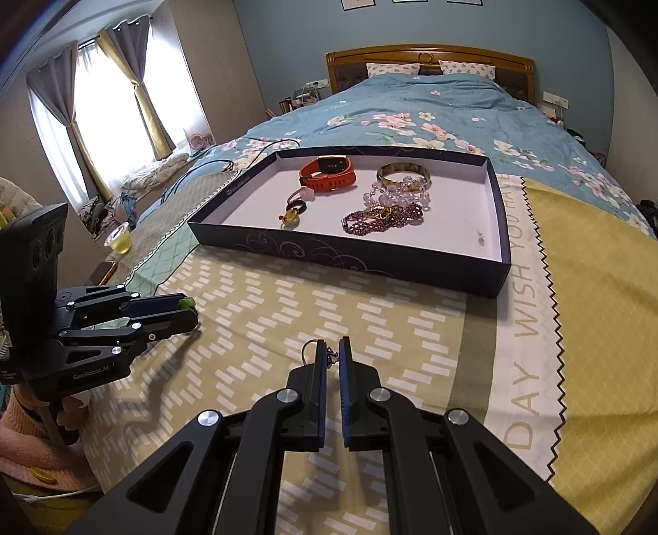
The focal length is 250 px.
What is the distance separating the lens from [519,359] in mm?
114

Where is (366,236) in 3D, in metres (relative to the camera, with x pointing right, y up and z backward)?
(0.030, 0.041, -0.211)

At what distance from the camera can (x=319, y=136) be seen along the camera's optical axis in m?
0.61

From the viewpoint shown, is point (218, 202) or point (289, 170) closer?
point (218, 202)

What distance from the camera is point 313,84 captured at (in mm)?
1938

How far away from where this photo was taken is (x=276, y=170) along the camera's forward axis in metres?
0.35

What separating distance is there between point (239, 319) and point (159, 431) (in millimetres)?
107

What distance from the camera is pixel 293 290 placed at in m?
0.19

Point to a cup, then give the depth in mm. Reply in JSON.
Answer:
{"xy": [119, 238], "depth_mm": 300}

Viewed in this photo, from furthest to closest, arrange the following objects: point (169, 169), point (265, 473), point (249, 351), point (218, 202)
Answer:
point (169, 169)
point (218, 202)
point (249, 351)
point (265, 473)

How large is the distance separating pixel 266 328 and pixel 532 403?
17.6 cm

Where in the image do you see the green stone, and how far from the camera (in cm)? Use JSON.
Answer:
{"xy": [186, 303], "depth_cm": 18.2}

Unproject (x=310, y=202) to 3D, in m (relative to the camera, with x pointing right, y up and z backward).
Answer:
(-0.022, 0.091, -0.267)

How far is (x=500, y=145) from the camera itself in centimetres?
56.4

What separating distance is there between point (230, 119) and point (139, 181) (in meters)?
1.14

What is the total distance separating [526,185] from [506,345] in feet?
0.72

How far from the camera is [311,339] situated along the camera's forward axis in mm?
156

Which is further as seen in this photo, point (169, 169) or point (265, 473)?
point (169, 169)

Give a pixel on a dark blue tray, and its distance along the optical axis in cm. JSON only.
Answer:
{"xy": [370, 257], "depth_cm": 16.9}

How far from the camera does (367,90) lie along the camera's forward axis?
1.29 metres
